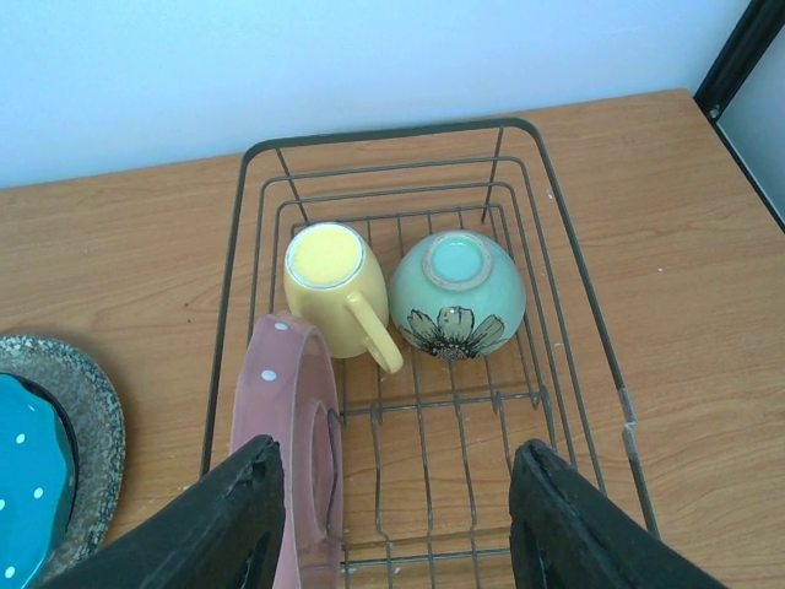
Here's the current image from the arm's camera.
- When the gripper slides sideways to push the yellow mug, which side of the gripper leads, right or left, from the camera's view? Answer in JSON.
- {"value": "left"}
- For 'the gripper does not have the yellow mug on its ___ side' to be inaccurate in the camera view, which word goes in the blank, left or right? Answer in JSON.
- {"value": "left"}
